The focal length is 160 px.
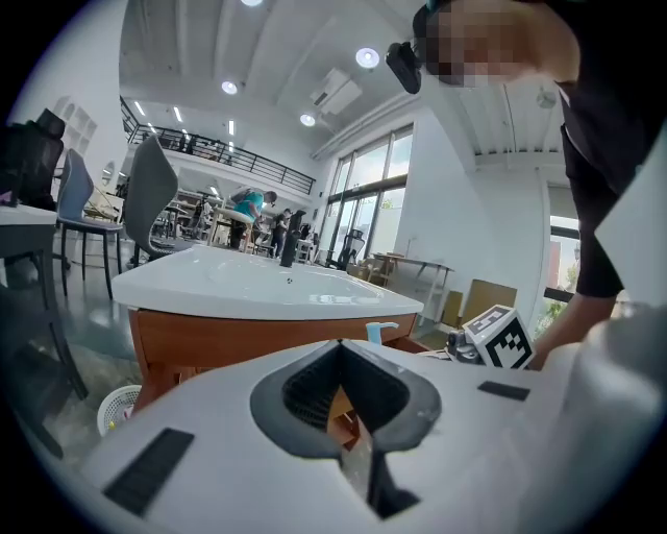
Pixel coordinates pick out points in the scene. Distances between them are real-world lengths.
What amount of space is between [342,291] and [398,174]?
12.848 ft

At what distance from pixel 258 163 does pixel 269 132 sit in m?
1.35

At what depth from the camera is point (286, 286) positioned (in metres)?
0.46

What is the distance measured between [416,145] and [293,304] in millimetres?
3916

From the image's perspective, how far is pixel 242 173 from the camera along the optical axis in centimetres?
447.5

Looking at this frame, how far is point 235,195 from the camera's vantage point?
86.73 inches

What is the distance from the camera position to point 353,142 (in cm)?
440.0

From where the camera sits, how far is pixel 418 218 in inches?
99.48

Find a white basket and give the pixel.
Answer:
(117,407)

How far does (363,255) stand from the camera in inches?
152.60

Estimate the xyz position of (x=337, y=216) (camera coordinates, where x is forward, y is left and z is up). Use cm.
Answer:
(494.9, -2.2, 152.9)

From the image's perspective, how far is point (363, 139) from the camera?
13.653ft

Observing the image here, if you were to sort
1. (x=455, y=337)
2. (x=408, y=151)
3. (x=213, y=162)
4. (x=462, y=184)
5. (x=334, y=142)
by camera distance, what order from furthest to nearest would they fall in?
(x=334, y=142) → (x=213, y=162) → (x=408, y=151) → (x=462, y=184) → (x=455, y=337)

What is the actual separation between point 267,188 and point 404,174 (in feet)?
15.04

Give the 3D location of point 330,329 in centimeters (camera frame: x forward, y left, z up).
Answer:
(23.8, 0.9, -10.4)

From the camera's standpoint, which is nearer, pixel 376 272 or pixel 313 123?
pixel 376 272

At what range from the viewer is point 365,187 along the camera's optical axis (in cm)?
404.5

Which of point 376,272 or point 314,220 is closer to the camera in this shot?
point 376,272

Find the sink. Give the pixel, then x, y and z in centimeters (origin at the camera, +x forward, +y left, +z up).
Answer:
(251, 284), at (38.8, 22.5, -5.4)
